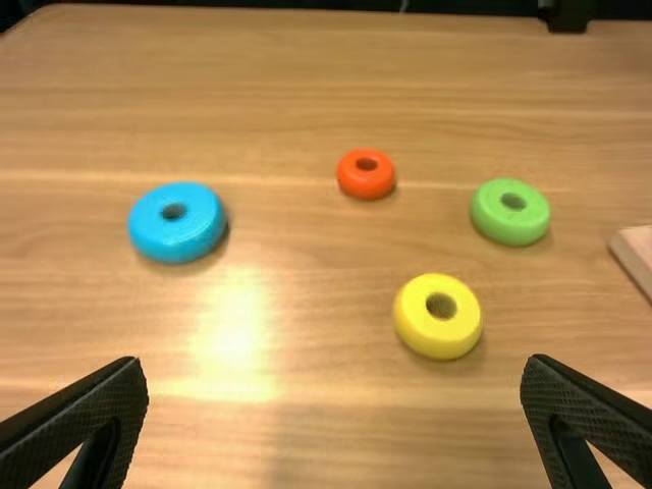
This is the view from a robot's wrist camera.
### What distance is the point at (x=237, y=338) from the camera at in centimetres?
22.0cm

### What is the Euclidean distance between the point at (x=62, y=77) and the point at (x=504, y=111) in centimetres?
44.6cm

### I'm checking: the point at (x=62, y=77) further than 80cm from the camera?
No

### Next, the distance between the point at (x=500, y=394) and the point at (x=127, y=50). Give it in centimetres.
50.0cm

